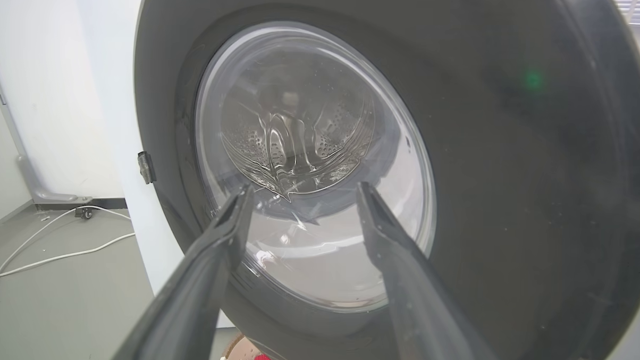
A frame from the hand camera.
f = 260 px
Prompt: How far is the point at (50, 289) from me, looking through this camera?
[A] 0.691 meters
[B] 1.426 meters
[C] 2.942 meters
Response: A

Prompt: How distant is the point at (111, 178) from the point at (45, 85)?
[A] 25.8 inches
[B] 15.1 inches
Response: B

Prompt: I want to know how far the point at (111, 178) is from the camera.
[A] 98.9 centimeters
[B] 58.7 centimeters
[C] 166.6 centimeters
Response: A

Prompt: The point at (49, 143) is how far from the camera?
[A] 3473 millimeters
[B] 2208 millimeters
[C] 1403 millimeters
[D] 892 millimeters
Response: D

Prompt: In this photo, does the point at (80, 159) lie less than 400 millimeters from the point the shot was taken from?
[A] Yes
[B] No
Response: B

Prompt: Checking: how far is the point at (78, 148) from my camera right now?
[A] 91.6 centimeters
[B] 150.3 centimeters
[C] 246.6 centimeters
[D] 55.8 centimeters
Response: A

